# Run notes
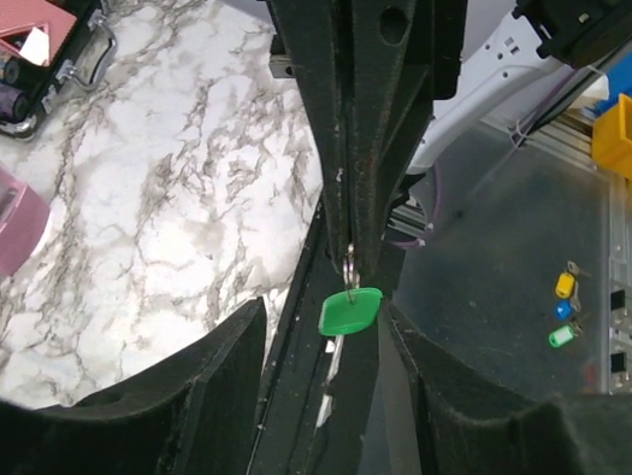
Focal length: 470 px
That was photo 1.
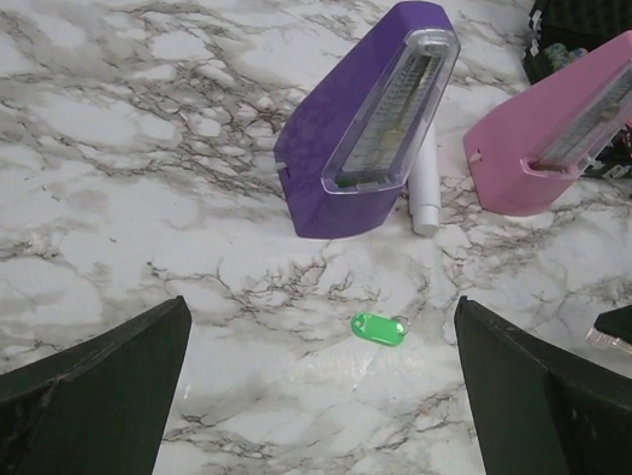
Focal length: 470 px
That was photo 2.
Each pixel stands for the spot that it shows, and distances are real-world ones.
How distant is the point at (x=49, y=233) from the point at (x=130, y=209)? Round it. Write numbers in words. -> Six centimetres
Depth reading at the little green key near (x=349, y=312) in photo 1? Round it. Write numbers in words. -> Eighteen centimetres
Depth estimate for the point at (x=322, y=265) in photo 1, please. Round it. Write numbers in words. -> Sixty-four centimetres
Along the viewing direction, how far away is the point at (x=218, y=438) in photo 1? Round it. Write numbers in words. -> Nine centimetres
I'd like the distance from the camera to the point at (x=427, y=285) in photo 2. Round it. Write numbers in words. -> Forty-five centimetres
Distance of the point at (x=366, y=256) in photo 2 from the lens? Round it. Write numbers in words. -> Forty-four centimetres
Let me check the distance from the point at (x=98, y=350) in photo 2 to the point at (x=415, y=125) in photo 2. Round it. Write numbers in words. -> Thirty-one centimetres
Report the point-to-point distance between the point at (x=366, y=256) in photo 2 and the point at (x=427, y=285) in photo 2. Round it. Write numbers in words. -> Seven centimetres
